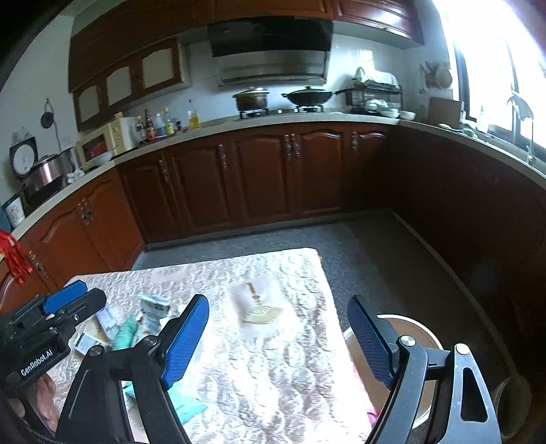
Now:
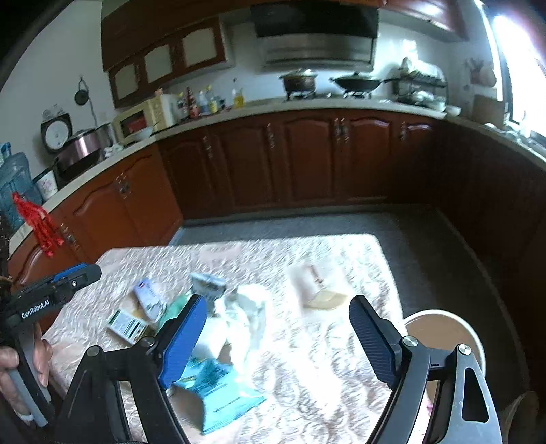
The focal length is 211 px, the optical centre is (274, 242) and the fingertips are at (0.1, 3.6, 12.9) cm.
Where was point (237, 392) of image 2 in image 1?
[180, 401]
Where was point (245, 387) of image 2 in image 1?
[188, 396]
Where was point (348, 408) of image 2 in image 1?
[285, 415]
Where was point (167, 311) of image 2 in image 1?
[120, 331]
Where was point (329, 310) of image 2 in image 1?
[265, 324]
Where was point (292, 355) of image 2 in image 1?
[231, 366]
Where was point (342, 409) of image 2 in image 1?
[279, 416]
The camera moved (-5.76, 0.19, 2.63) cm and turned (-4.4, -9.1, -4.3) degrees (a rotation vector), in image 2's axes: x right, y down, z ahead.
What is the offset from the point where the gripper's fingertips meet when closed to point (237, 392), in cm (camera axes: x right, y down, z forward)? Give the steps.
Same point in image 1: (180, 401)
Lens distortion: too large to triangulate
Depth by eye ≈ 20.2 cm
Right of the camera ≈ -4.5 cm
Down from the camera ≈ 17.9 cm
Offset = (right, down, depth) − fingertips = (-4.5, 17.9, 20.2) − (0.1, 3.6, 12.9) = (-4.6, 14.3, 7.3) cm
If I closed now, would that point be between the fingertips? no
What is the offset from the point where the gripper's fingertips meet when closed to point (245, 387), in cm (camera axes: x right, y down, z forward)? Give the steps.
Same point in image 1: (188, 396)
Lens distortion: too large to triangulate
Depth by eye ≈ 21.2 cm
Right of the camera ≈ -3.6 cm
Down from the camera ≈ 17.7 cm
Offset = (right, down, depth) − fingertips = (-3.6, 17.7, 21.2) − (0.1, 3.6, 12.9) = (-3.7, 14.1, 8.3) cm
If I closed now, would that point be between the fingertips? no
